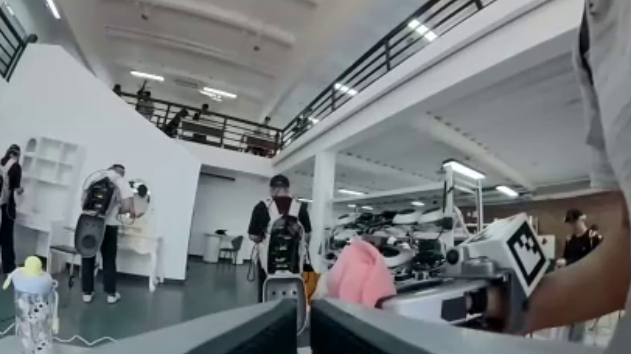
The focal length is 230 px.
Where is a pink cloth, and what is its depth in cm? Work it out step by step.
Location: (359, 278)
Endpoints: (335, 266), (392, 279)
Size in the image = sqrt((392 - 335)^2 + (279 - 266)^2) = 58 px
Actual size ≈ 5.5 cm
Depth = focal length * actual size / size in the image = 230 * 5.5 / 58 = 21.8 cm
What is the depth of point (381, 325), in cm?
7.6
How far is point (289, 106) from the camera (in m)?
5.785
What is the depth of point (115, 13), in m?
3.886
